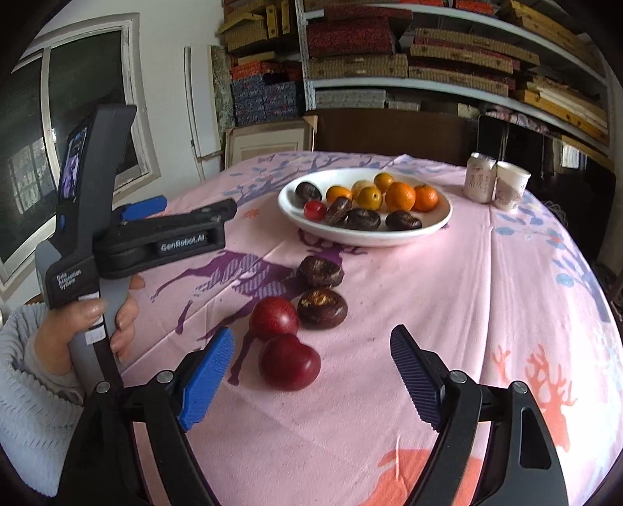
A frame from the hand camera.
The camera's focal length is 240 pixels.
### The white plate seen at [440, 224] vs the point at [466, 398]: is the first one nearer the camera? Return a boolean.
false

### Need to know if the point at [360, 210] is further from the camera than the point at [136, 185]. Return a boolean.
false

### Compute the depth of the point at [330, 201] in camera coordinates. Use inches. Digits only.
13.5

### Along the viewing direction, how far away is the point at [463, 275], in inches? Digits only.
8.9

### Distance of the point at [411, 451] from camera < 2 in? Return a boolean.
false

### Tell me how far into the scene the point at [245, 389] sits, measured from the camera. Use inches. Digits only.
6.0

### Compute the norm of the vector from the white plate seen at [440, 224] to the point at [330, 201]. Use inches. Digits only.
6.3

